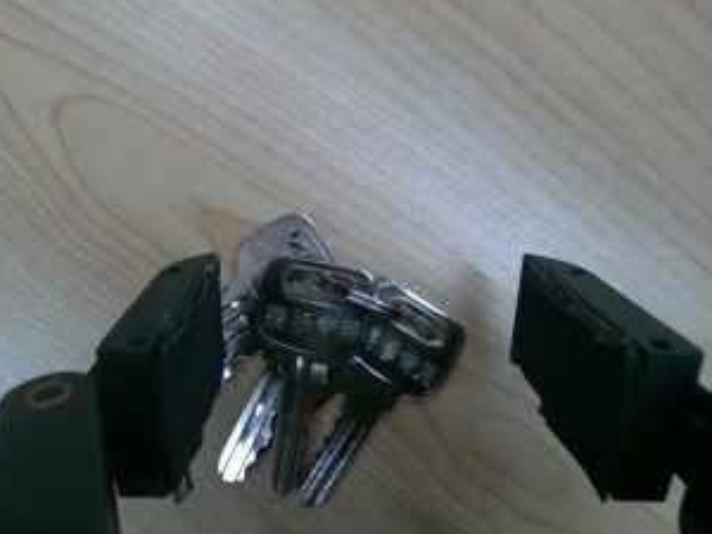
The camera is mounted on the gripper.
What's the z-distance of the surface at column 155, row 210 from the camera? roughly 116 mm
Depth reading at the surface at column 620, row 509? roughly 118 mm
Given 200 mm, is the surface at column 262, row 449 nearer the camera than that? (Y/N) Y
Check whether the distance from the camera to the surface at column 383, row 29 exceeds 90 mm. (Y/N) Y
Looking at this photo, what's the depth of the surface at column 314, row 3? roughly 120 mm
what is distance of the surface at column 397, row 217 to the camera roughly 119 mm
